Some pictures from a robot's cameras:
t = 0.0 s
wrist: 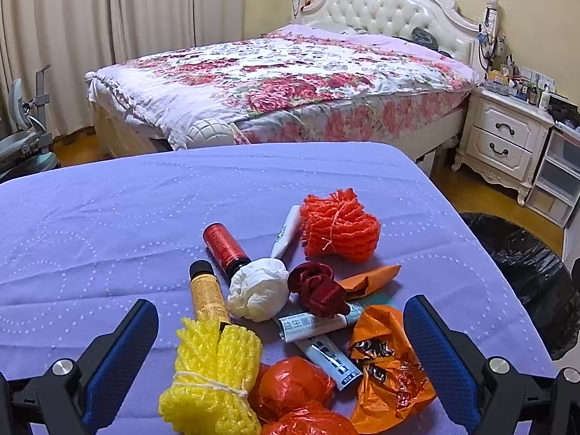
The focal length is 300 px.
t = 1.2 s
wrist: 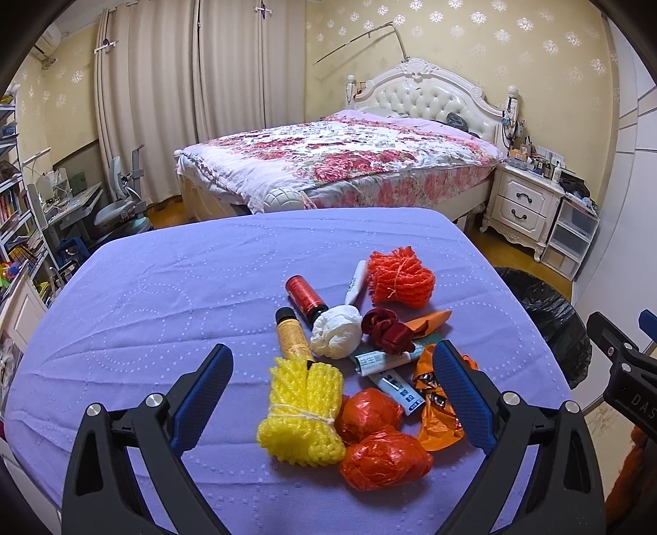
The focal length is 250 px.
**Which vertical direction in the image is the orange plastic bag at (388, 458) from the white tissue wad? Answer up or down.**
down

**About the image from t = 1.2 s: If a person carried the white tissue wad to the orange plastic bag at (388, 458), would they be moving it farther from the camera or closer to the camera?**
closer

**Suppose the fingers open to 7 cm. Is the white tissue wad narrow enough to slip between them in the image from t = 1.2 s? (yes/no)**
yes

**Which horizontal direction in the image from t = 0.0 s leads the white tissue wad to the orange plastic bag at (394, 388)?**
right

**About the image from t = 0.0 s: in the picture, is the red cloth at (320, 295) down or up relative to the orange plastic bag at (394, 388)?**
up

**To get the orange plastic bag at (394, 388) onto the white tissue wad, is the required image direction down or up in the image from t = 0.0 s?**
up

